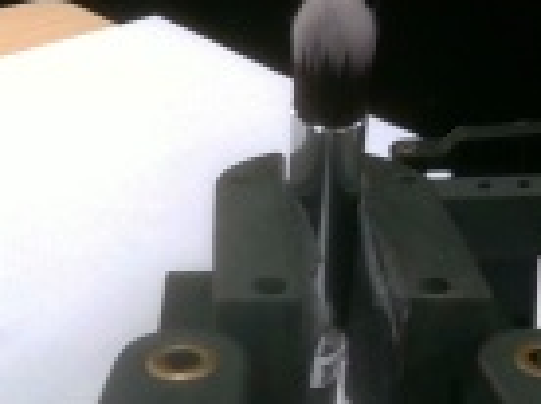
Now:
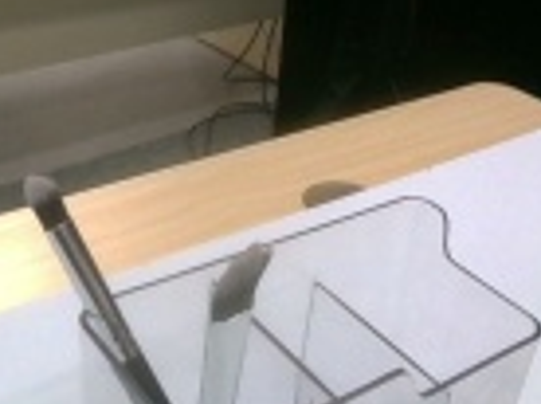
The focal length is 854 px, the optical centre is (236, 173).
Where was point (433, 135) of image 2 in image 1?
out of view
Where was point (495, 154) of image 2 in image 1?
[21, 59]
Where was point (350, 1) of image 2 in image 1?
out of view
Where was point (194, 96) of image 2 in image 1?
out of view
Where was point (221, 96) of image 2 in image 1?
out of view
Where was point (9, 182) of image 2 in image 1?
out of view
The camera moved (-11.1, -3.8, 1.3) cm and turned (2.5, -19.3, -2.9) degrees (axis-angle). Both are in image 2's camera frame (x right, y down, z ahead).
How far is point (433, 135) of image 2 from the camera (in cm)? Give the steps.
Match in image 1: out of view, so can't triangulate
Depth ≈ 59.8 cm
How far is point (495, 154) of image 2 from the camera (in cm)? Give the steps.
Match in image 1: (21, 59)
Lens distortion: small
Without the rotation = (21, 59) rotated by (-2.5, 19.3, 2.9) degrees = (318, 96)
Shift in x = 318 − 495 = -177 px
Pixels from centre = 318 − 236 = 82 px
Depth = (focal length × move right − pixels from centre × move ahead) / shift = (854 × (-11.1) − 82 × 1.3) / (-177) = (-9479.4 − 106.6) / (-177) = -9586 / (-177) = 54.2 cm
